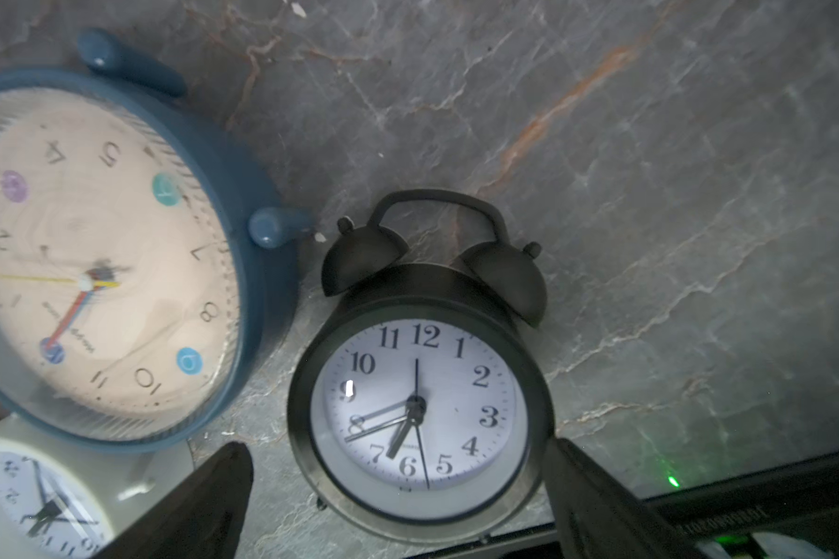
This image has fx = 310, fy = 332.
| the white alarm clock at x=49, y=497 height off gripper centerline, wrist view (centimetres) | down 5.3 |
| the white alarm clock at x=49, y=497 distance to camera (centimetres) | 13.6 |
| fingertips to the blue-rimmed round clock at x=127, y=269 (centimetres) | left 9.7, up 4.0, forward 3.7 |
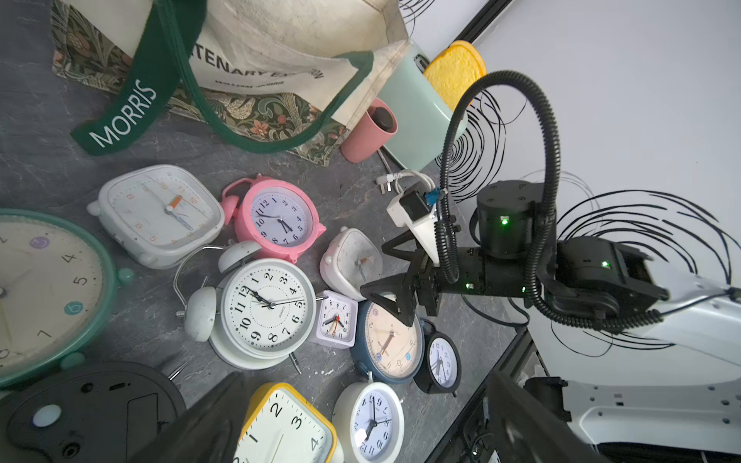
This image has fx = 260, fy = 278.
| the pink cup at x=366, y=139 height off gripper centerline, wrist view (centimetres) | up 2.0 |
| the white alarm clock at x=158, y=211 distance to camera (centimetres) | 26.3 |
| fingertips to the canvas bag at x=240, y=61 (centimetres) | left 11.8, up 11.3, forward 21.9 |
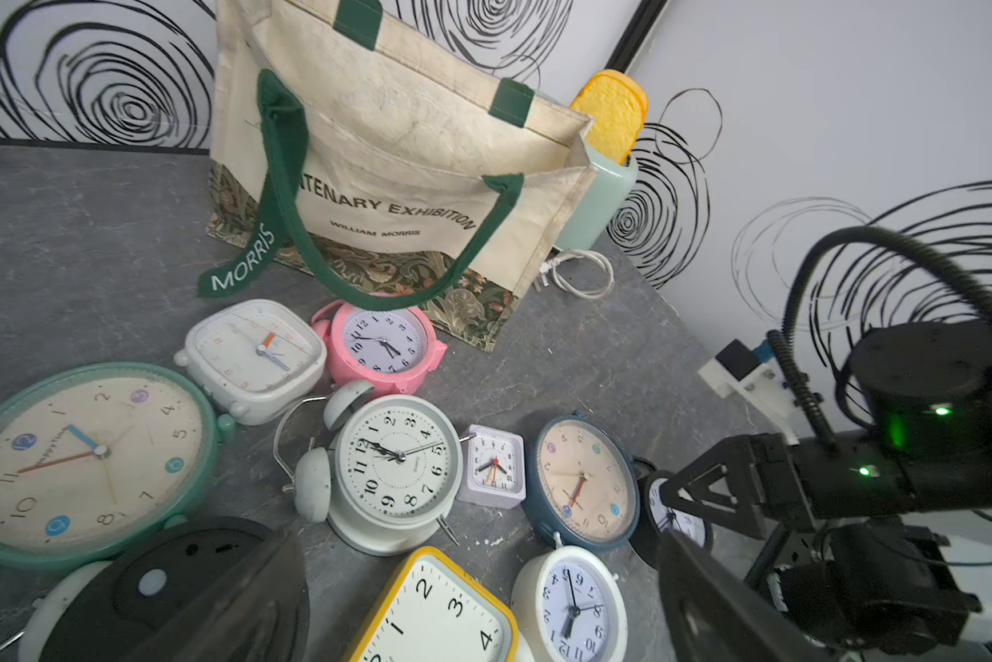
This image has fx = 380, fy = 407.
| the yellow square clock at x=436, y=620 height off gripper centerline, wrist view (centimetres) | down 21.1 |
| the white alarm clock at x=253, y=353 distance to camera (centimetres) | 32.2 |
